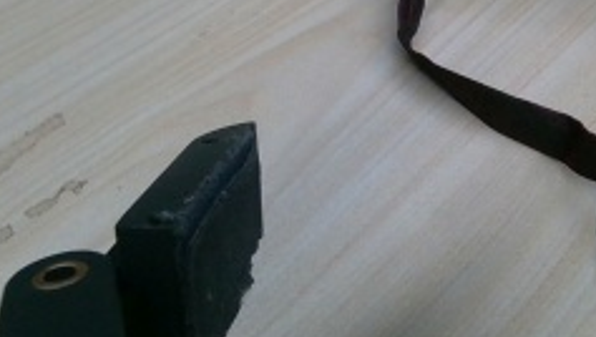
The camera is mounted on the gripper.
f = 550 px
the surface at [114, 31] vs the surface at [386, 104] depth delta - 2.8 cm
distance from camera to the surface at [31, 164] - 18.8 cm
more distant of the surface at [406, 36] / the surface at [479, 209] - The surface at [406, 36]
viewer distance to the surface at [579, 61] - 17.9 cm
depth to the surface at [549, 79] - 17.7 cm
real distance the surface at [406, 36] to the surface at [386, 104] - 2.7 cm
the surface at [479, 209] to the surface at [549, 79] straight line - 5.7 cm
